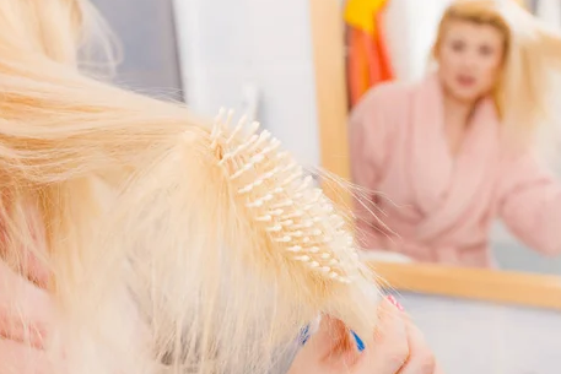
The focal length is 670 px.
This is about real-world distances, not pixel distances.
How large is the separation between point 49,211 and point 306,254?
172 millimetres

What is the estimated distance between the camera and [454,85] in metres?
0.91

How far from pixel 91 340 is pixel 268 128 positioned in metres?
0.76

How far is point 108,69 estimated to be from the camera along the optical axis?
108 centimetres

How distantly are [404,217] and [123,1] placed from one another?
0.61 meters

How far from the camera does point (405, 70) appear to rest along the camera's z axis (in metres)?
0.96

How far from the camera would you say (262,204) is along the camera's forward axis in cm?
32

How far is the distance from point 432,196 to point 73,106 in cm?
68

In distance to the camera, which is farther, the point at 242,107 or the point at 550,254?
the point at 242,107

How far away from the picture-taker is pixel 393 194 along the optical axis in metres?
0.99

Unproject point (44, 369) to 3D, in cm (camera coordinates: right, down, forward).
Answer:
(-17, 13, 48)

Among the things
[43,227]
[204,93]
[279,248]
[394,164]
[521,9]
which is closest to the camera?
[279,248]

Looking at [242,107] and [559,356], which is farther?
[242,107]

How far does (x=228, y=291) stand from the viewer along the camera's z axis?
1.13ft

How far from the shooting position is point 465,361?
996mm

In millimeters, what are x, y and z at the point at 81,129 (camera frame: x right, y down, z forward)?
(-107, -31, 363)

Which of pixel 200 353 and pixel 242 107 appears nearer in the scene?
pixel 200 353

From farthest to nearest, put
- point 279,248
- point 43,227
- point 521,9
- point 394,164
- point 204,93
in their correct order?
point 204,93, point 394,164, point 521,9, point 43,227, point 279,248

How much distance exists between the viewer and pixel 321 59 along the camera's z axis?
40.8 inches

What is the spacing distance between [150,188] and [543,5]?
0.67m

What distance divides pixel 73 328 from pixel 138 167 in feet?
0.44

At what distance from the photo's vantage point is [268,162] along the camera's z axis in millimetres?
332

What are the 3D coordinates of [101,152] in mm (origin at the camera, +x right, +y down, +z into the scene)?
(-96, -18, 363)
